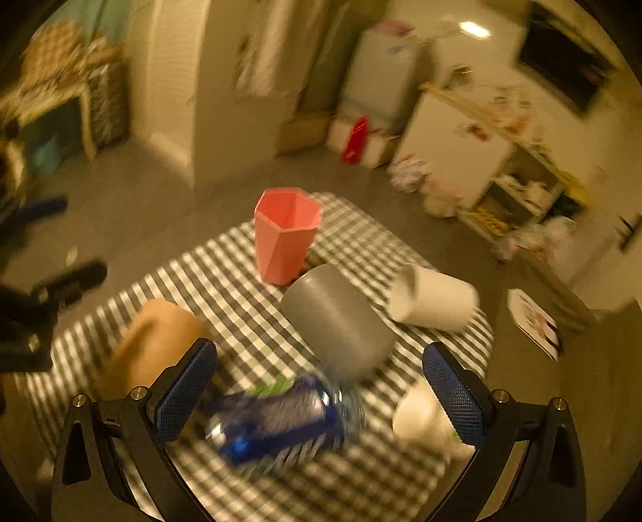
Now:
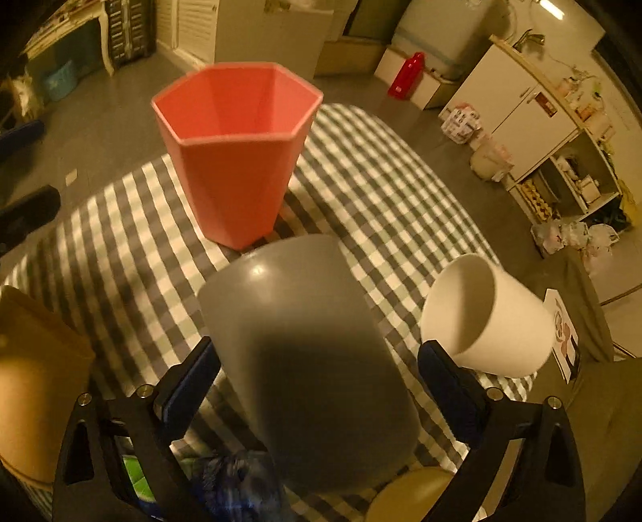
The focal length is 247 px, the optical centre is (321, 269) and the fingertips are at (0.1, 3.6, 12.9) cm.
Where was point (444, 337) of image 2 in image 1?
[401, 315]
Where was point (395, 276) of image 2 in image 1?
[367, 288]
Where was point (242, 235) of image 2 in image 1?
[286, 277]
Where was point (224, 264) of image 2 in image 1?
[277, 293]
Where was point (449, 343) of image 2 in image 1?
[403, 317]
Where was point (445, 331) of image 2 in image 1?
[403, 312]
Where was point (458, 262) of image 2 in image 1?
[402, 272]
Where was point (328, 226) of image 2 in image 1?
[329, 264]
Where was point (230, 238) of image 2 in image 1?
[280, 279]
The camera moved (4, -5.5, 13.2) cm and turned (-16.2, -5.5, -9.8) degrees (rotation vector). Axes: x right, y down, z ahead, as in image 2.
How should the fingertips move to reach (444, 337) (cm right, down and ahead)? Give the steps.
In image 1: (401, 315)
Lens distortion: large, but it has little effect on this depth
Corrected for the turn = (401, 315) rotated by (16.2, 5.5, 9.8) degrees = (423, 260)
Disparity in y = 260 - 337 = -77 px
Pixels from centre = 260 - 269 = -9 px
Depth = (focal length · move down - pixels from centre · move ahead) / disparity = (247 · (-5.5) - (-9) · 13.2) / (-77) = (-1358.5 - (-118.8)) / (-77) = -1239.7 / (-77) = 16.1 cm
Right of the camera ≈ 9.1 cm
Down from the camera ≈ 5.0 cm
Offset = (right, down, depth) - fingertips = (9.1, 5.0, 16.1) - (0.1, 3.6, 12.9) = (9.0, 1.4, 3.2) cm
Between the fingers? no
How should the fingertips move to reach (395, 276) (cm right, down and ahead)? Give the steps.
In image 1: (367, 288)
Lens distortion: small
Corrected for the turn = (367, 288) rotated by (16.2, 5.5, 9.8) degrees = (395, 227)
Disparity in y = 227 - 276 = -49 px
Pixels from centre = 227 - 269 = -42 px
Depth = (focal length · move down - pixels from centre · move ahead) / disparity = (247 · (-5.5) - (-42) · 13.2) / (-49) = (-1358.5 - (-554.4)) / (-49) = -804.1 / (-49) = 16.4 cm
Right of the camera ≈ 5.1 cm
Down from the camera ≈ 0.4 cm
Offset = (right, down, depth) - fingertips = (5.1, 0.4, 16.4) - (0.1, 3.6, 12.9) = (5.0, -3.2, 3.5) cm
Between the fingers? no
